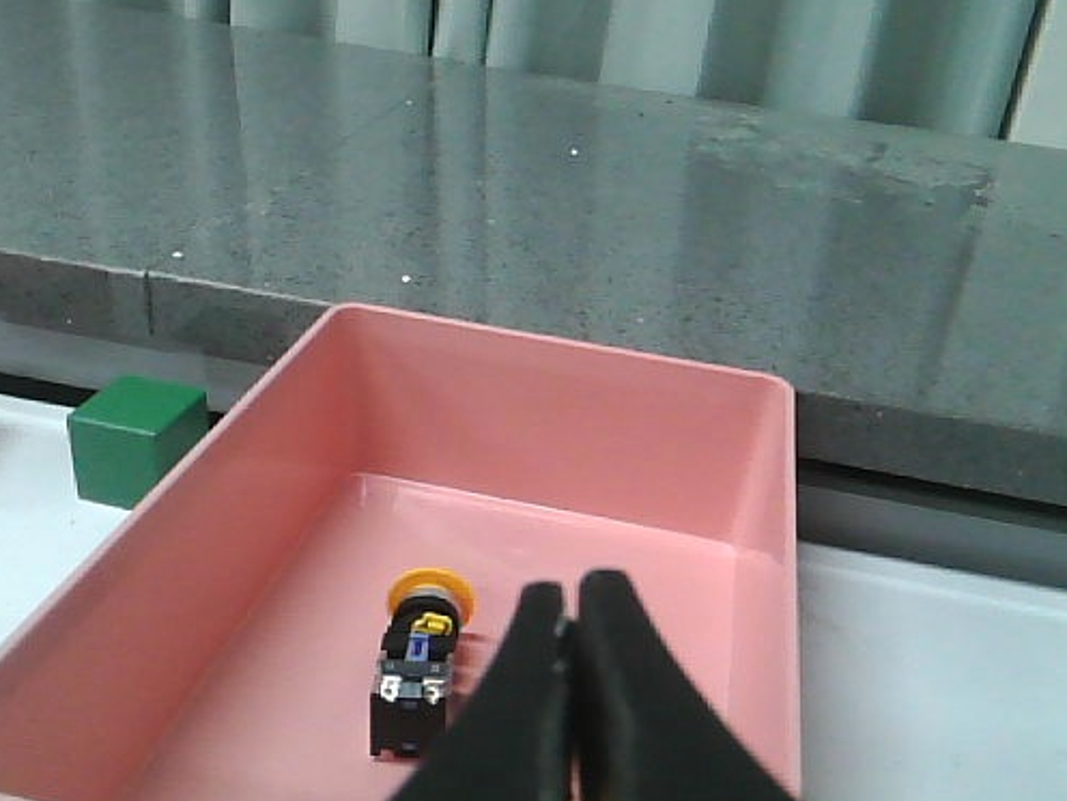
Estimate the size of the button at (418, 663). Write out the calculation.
Physical size ≈ 8.1 cm
Opposite edges: (399, 759), (437, 572)
Size in the image = √((437 − 399)² + (759 − 572)²) = 191 px
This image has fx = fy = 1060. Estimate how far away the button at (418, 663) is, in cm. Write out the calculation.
Distance from the camera = focal length × physical size ÷ size in the image = 1060 × 8.1 ÷ 191 = 45.0 cm
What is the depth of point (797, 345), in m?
0.587
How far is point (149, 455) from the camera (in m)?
0.531
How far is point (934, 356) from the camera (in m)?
0.596
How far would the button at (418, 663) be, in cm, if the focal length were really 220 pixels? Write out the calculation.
Distance from the camera = focal length × physical size ÷ size in the image = 220 × 8.1 ÷ 191 = 9.3 cm
